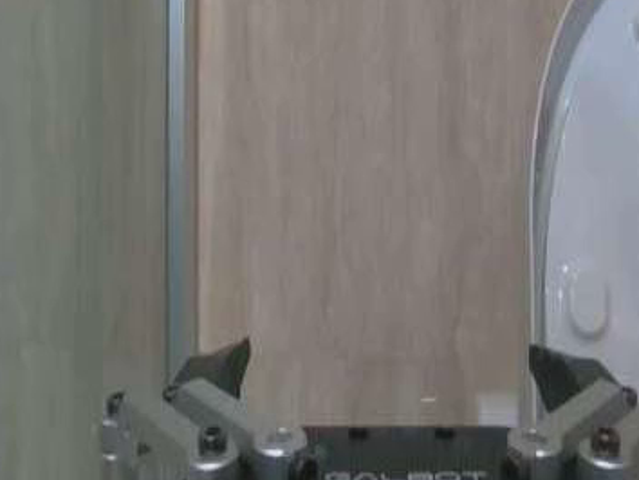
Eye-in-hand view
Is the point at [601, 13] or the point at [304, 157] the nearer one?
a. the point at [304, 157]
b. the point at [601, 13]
b. the point at [601, 13]
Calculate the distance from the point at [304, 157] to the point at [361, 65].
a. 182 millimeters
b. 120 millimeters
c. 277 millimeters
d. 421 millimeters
b. 120 millimeters
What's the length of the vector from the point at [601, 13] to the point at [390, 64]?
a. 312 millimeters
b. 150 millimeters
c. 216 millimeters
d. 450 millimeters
a. 312 millimeters
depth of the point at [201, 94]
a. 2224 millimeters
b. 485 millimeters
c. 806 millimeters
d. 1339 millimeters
c. 806 millimeters
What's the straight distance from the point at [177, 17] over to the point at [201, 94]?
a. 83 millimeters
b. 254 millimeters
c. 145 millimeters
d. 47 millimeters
a. 83 millimeters
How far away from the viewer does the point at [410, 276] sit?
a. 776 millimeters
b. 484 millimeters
a. 776 millimeters
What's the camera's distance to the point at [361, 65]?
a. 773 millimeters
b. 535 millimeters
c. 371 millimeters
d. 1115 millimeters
a. 773 millimeters
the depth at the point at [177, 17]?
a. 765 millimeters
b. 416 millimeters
a. 765 millimeters
